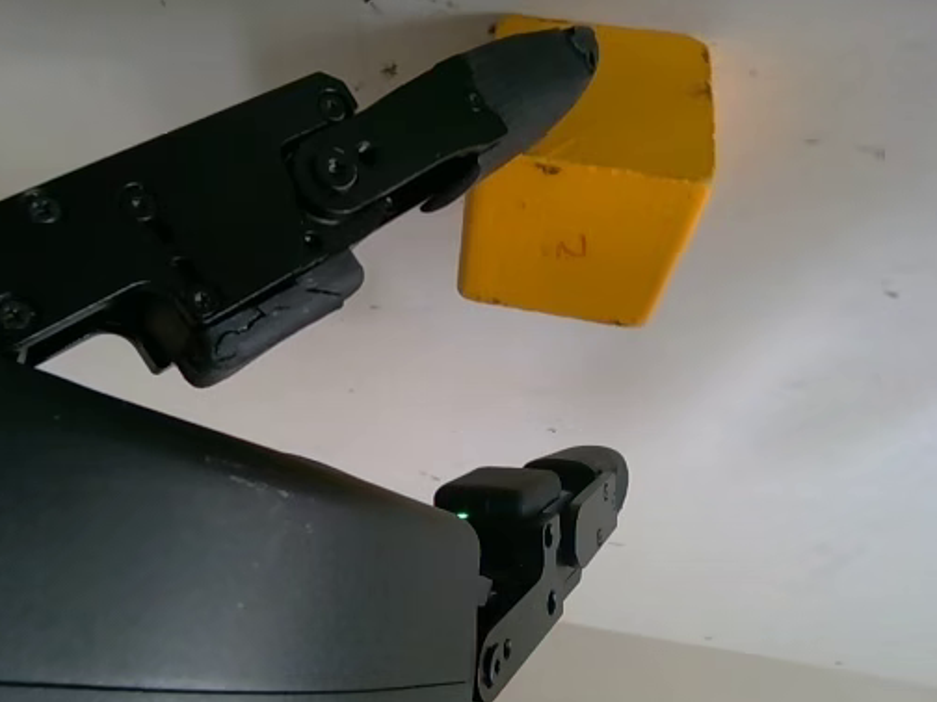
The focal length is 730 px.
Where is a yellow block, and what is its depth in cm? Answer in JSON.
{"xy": [579, 231], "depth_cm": 15.6}
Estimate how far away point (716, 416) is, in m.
0.294
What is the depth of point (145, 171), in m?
0.081
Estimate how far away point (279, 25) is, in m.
0.181
